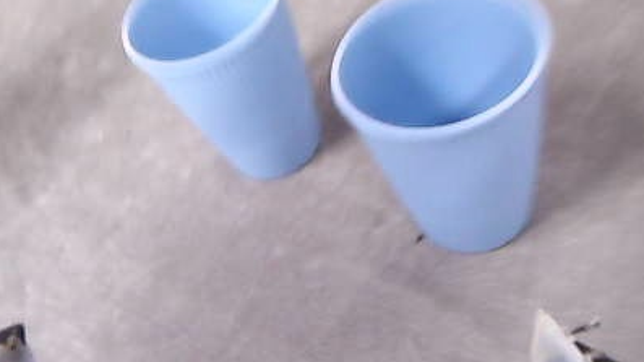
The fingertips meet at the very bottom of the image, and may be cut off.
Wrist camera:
In the plane normal to the approach direction, the tool must move to align with the cup @ (438, 68) by 0.066 metres to the right and 0.011 metres up.
The along-axis distance from the fingertips to the cup @ (438, 68) works out to 0.212 metres.
